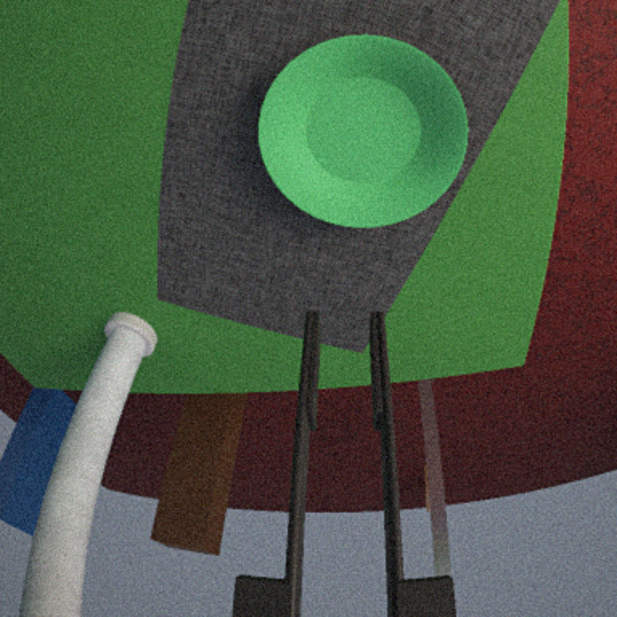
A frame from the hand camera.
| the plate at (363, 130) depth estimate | 13.2 inches |
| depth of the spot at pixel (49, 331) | 25.4 inches |
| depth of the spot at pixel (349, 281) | 18.8 inches |
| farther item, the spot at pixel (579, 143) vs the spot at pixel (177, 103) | the spot at pixel (579, 143) |
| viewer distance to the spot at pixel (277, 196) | 15.8 inches |
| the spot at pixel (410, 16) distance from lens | 10.0 inches |
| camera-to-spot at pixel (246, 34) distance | 11.1 inches |
